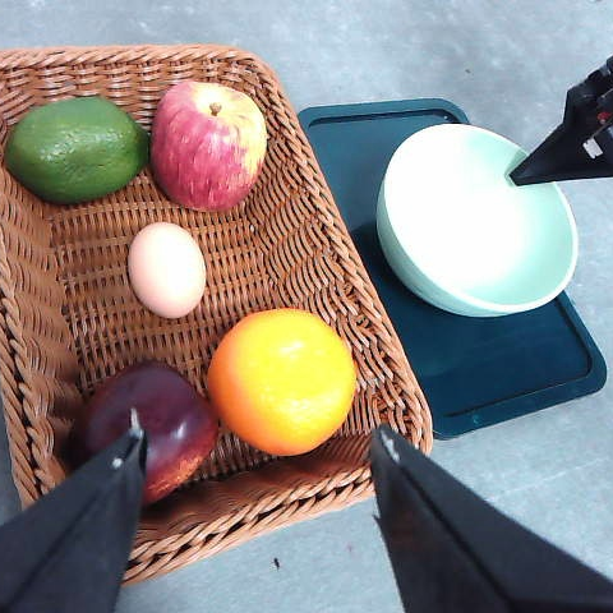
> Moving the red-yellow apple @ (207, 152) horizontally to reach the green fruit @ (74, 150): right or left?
left
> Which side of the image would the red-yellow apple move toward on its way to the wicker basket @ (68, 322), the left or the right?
left
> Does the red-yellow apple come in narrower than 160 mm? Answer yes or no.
yes
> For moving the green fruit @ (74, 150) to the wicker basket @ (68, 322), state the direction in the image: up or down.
down
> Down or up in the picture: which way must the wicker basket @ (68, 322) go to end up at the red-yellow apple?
up
